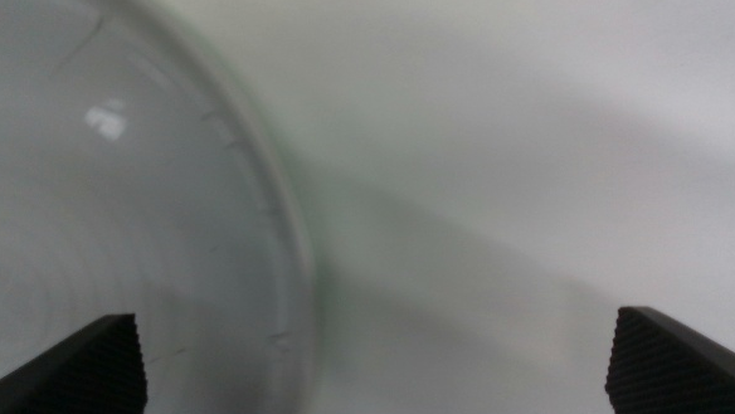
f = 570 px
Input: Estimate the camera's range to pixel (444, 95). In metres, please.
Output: 0.138 metres from the camera.
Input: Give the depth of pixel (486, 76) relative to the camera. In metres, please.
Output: The depth is 0.136 metres.
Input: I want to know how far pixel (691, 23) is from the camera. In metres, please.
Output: I'd estimate 0.130 metres.
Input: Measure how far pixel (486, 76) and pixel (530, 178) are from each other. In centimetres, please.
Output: Around 2.7 centimetres.
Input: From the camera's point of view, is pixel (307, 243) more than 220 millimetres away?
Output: No
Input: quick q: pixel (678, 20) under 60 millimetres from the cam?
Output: No
